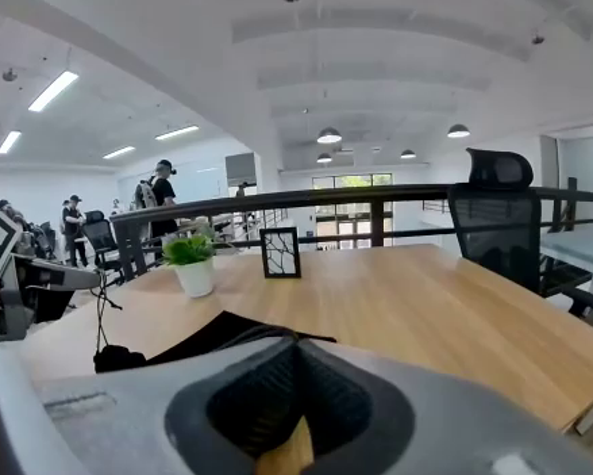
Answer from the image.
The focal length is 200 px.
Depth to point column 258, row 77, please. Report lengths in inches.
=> Around 132.0 inches.
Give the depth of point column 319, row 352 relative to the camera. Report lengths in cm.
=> Around 8.9 centimeters.
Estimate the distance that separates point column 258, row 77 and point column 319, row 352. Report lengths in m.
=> Around 4.606 meters.
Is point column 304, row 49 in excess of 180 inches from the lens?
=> No.
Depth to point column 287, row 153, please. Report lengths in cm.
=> Around 612.8 centimeters.
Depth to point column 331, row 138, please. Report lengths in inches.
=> Around 152.0 inches.
